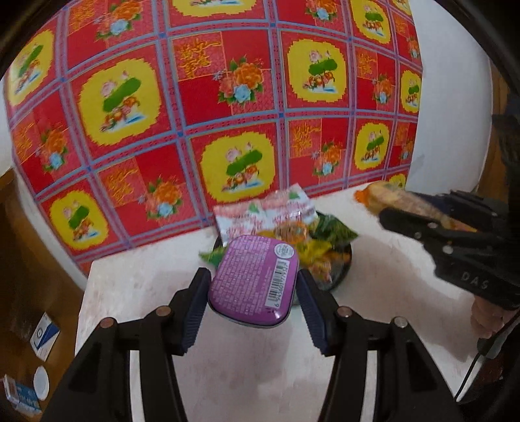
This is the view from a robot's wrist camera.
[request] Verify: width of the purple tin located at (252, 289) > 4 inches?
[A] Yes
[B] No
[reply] [B]
